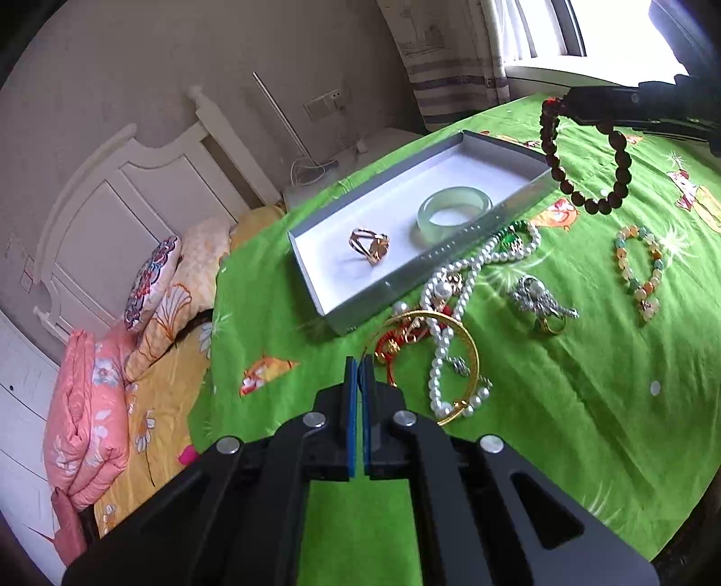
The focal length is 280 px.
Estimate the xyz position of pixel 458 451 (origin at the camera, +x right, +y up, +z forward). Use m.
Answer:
(0.028, -0.044, 0.067)

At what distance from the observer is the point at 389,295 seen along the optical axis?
226mm

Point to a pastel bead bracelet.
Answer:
[641,271]

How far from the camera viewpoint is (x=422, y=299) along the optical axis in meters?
0.20

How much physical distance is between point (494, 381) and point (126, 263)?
1.33 m

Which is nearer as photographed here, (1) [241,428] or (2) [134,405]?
(1) [241,428]

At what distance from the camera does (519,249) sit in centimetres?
20.6

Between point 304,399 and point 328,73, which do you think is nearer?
point 304,399

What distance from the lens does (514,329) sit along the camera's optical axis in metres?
0.17

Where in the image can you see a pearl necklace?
(442, 342)

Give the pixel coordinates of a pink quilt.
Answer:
(89,414)

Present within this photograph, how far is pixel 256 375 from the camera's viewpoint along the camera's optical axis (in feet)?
0.81

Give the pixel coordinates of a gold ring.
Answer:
(370, 245)

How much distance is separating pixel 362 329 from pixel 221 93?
101.2 cm

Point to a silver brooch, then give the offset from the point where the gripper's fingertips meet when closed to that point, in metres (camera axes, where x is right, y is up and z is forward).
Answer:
[539, 299], offset (0.122, 0.033, 0.030)

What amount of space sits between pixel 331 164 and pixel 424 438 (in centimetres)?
98.6

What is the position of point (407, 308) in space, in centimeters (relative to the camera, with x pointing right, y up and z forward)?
(3.7, -0.9, 21.6)

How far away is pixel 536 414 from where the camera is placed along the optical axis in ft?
0.43

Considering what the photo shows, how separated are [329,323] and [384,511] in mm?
147

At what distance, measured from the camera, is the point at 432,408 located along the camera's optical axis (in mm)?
164

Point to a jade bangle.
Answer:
(453, 212)

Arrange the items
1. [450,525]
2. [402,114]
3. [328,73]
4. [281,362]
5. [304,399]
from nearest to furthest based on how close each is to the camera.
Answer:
[450,525] → [304,399] → [281,362] → [328,73] → [402,114]

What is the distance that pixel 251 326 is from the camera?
0.30m
